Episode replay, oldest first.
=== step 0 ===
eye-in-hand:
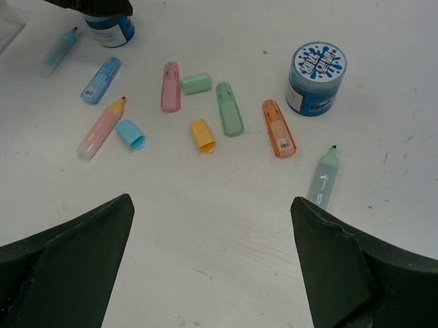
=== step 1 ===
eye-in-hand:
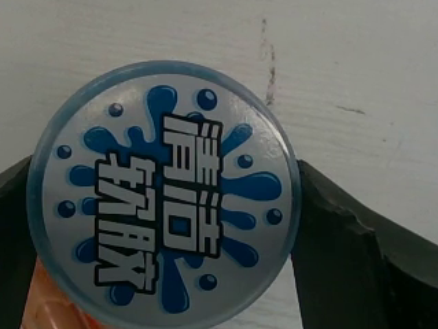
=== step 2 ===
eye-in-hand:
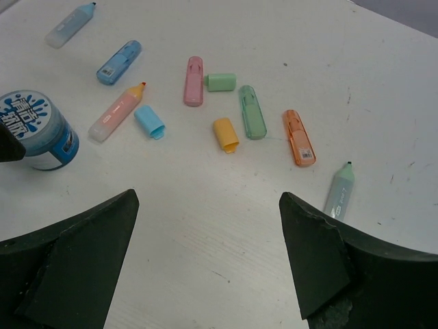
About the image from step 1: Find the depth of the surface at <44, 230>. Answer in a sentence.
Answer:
The surface at <44, 230> is at a depth of 11.9 cm.
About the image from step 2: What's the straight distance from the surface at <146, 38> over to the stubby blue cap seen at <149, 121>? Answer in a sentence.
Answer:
Between the surface at <146, 38> and the stubby blue cap seen at <149, 121>, the distance is 16.5 cm.
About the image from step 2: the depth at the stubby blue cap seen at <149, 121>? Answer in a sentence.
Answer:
Measured from the camera, the stubby blue cap seen at <149, 121> is 33.8 cm away.
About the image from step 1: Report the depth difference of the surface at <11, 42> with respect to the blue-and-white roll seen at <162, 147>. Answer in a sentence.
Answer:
The surface at <11, 42> is more remote from the camera than the blue-and-white roll seen at <162, 147> by 6.7 cm.
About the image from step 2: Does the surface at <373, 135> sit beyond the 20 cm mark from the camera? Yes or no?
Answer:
Yes.
